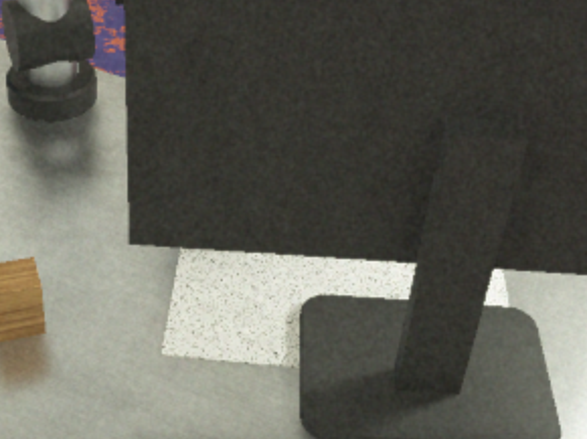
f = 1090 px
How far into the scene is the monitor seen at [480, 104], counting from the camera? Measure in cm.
78.8cm
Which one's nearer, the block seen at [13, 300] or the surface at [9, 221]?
the block seen at [13, 300]
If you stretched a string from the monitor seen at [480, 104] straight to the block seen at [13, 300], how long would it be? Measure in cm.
43.4cm
